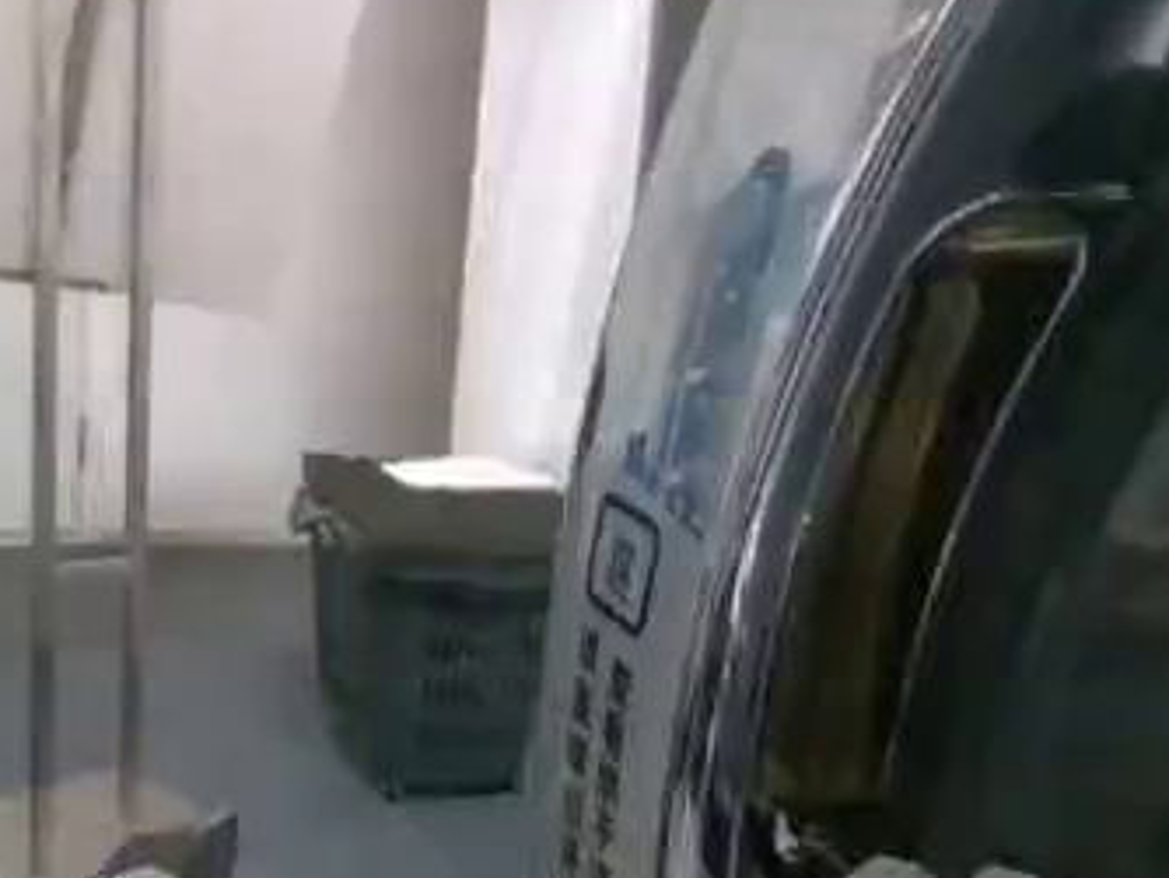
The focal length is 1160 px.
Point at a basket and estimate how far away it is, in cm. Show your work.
Position in the image: (428, 564)
Endpoints: (392, 796), (429, 490)
Size in the image = √((429 − 392)² + (796 − 490)²) = 308 px
Actual size ≈ 40.9 cm
Depth = focal length × actual size / size in the image = 1160 × 40.9 / 308 = 154.0 cm
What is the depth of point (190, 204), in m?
1.43
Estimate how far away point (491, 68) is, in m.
1.90
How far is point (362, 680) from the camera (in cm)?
154.4
